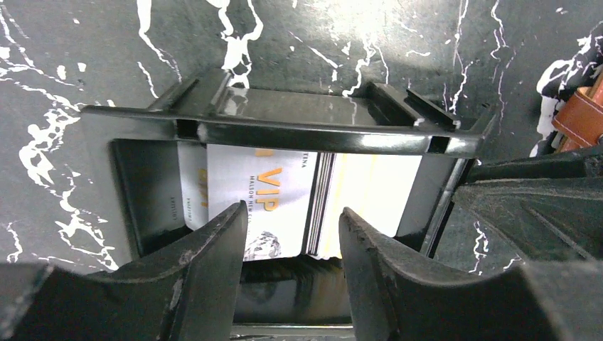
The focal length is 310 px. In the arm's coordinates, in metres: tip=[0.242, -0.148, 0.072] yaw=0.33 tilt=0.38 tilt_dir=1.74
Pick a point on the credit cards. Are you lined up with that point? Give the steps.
Credit cards: at (269, 192)
Where the gripper would land: (289, 192)
Gap right in the image ~ -0.010 m
Gap up in the image ~ 0.000 m
Image right, in the arm's axes = (cos(yaw), sin(yaw)) = (cos(0.33), sin(0.33)) = (0.946, 0.324)
Image up, in the arm's axes = (-sin(yaw), cos(yaw)) = (-0.324, 0.946)
Move = gap right * image right + gap up * image up = -0.010 * (0.946, 0.324) + 0.000 * (-0.324, 0.946) = (-0.009, -0.003) m
Target = tip + move = (0.242, -0.148) + (-0.009, -0.003) = (0.233, -0.151) m
Length of the move = sqrt((-0.009)**2 + (-0.003)**2) = 0.009 m
Lined up (within 0.02 m)? 0.009 < 0.02, so yes
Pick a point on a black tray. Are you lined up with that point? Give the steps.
Black tray: at (285, 131)
Where the gripper would land: (289, 192)
Gap right in the image ~ -0.003 m
Gap up in the image ~ 0.050 m
Image right, in the arm's axes = (cos(yaw), sin(yaw)) = (cos(0.33), sin(0.33)) = (0.946, 0.324)
Image up, in the arm's axes = (-sin(yaw), cos(yaw)) = (-0.324, 0.946)
Move = gap right * image right + gap up * image up = -0.003 * (0.946, 0.324) + 0.050 * (-0.324, 0.946) = (-0.019, 0.046) m
Target = tip + move = (0.242, -0.148) + (-0.019, 0.046) = (0.223, -0.102) m
Length of the move = sqrt((-0.019)**2 + 0.046**2) = 0.050 m
Lined up (within 0.02 m)? 0.050 >= 0.02, so no
